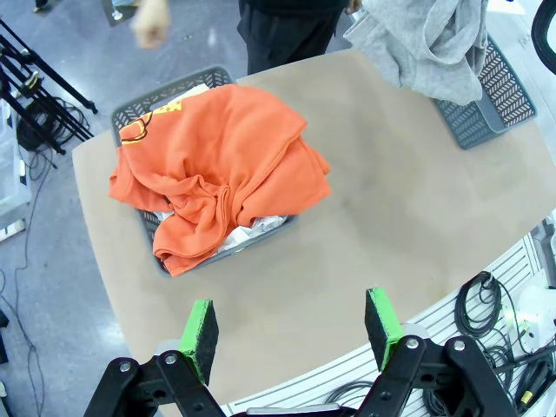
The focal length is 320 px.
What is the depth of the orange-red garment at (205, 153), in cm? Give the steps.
True span ≈ 19.4 cm
Edges: (179, 102), (242, 225)
Span in pixels = sqrt((242 - 179)^2 + (225 - 102)^2) = 138 px
Depth = focal length * true span / span in pixels = 320 * 19.4 / 138 = 45.0 cm
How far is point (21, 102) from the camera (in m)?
1.480
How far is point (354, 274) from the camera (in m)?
0.567
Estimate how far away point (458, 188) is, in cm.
61.9
